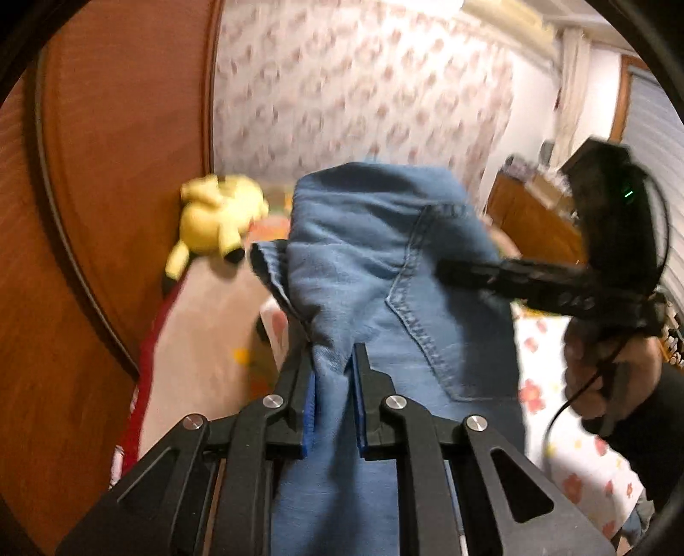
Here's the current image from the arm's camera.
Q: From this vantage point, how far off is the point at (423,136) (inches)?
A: approx. 62.5 inches
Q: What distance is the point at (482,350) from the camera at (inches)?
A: approx. 6.0 inches
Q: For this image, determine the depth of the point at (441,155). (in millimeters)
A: approx. 1669 millimeters
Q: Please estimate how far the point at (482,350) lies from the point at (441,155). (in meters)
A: approx. 1.960 meters
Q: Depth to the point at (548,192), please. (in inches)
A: approx. 50.1 inches
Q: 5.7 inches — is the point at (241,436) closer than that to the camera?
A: yes
